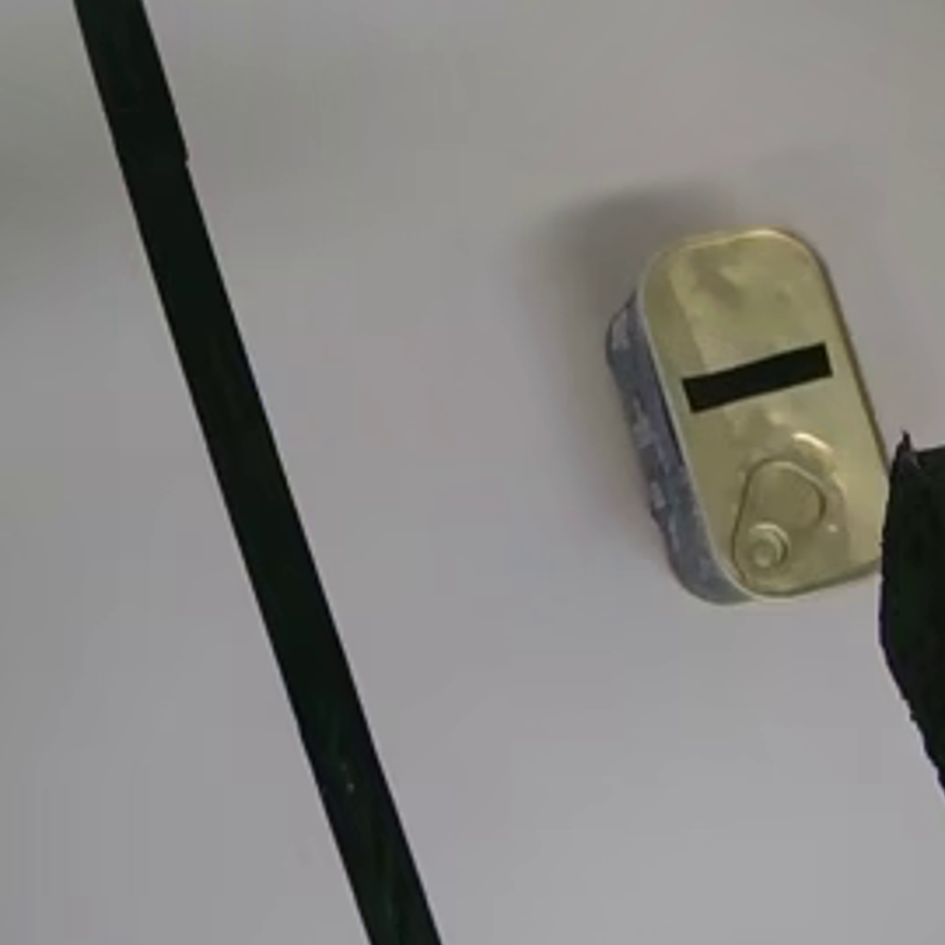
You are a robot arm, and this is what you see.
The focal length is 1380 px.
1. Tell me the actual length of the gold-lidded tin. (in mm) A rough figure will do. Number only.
99
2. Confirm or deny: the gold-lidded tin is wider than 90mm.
no
